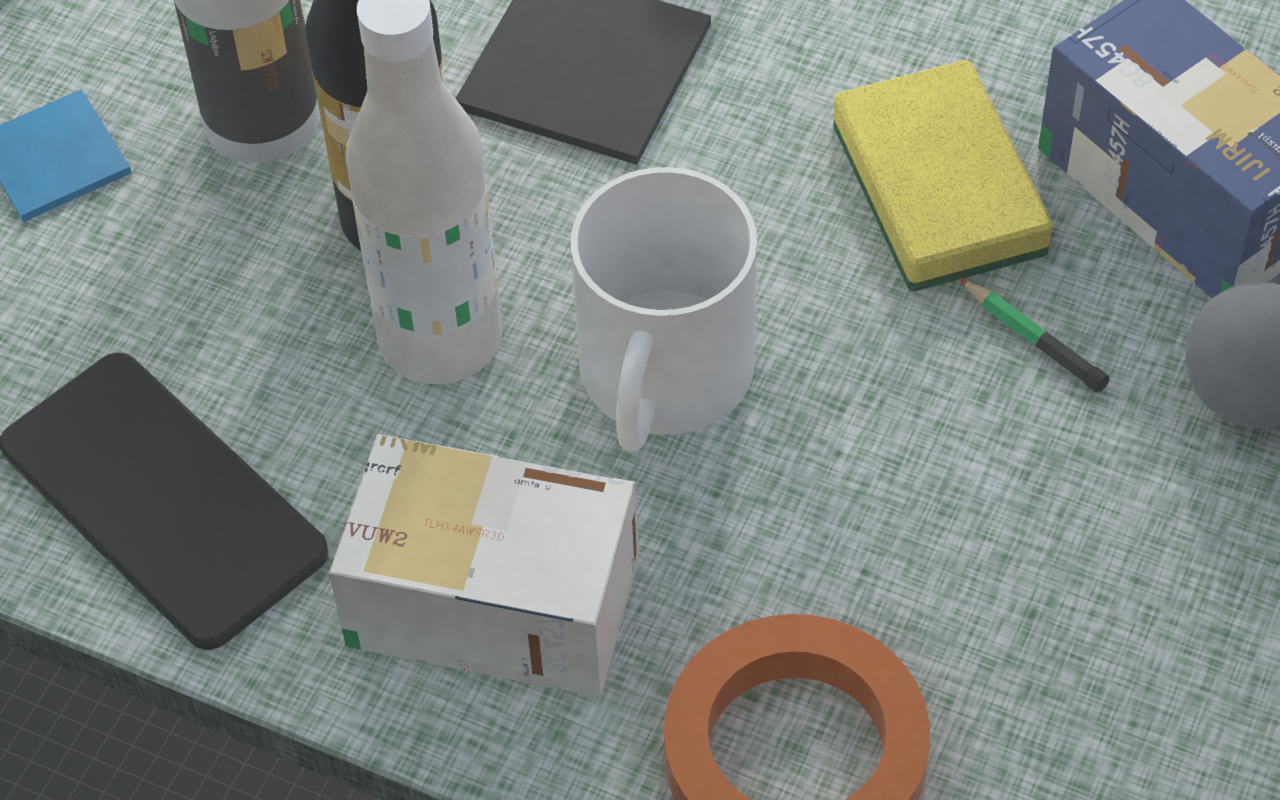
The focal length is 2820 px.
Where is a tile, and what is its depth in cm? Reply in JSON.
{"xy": [585, 70], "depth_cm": 143.1}
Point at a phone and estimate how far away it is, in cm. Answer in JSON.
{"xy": [164, 500], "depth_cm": 129.1}
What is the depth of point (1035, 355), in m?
1.334
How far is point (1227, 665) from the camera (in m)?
1.239
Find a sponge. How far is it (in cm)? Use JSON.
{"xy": [941, 175], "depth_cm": 136.5}
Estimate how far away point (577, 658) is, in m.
1.212
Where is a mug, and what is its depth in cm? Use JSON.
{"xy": [664, 266], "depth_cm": 133.9}
